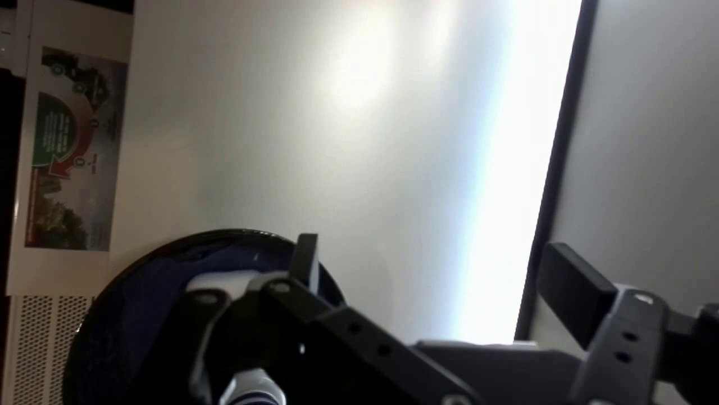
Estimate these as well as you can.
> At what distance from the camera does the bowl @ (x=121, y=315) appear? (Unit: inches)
Approximately 11.0 in.
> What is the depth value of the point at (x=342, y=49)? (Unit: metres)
Its depth is about 0.349 m.
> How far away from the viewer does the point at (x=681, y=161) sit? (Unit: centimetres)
It's about 38.7 cm away.
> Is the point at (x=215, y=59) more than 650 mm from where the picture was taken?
No.
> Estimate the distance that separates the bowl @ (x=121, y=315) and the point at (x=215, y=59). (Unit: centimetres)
They're about 19.3 cm apart.
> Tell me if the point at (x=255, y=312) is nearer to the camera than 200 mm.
Yes.
